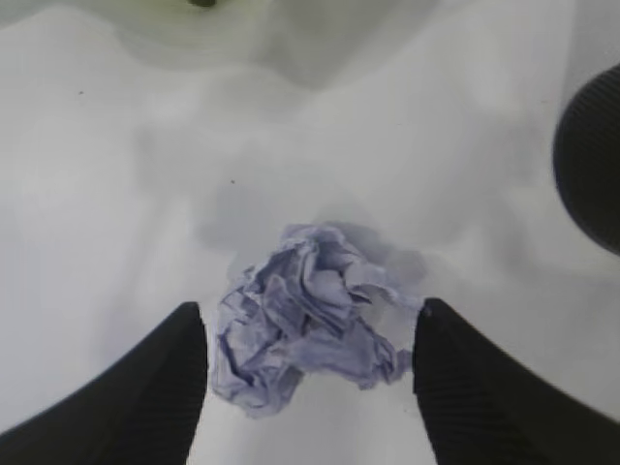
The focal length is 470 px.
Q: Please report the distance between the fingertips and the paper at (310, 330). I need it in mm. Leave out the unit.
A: 20
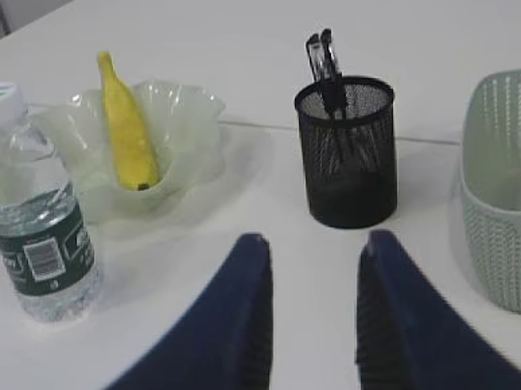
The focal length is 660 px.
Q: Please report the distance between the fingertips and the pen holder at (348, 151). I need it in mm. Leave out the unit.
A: 398
